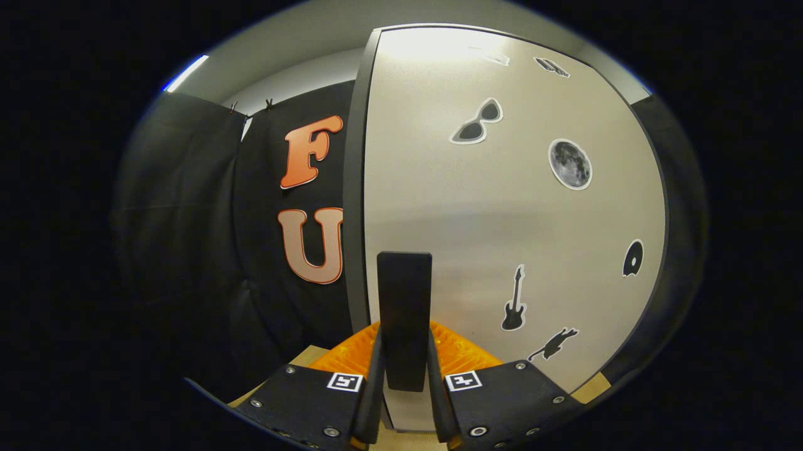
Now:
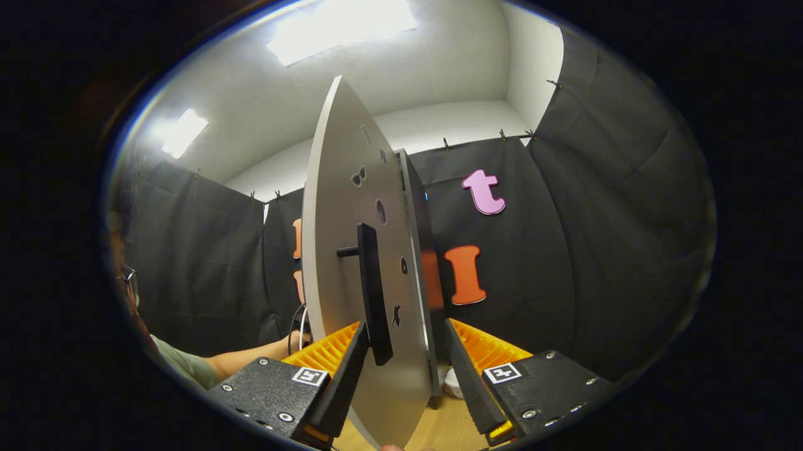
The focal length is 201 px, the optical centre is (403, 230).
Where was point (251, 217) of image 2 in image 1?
[225, 135]
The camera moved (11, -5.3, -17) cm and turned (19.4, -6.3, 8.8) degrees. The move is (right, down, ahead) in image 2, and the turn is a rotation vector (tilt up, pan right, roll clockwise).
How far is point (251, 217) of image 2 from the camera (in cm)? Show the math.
Match in image 1: (225, 135)
Lens distortion: too large to triangulate
Depth by eye ~ 73.8 cm
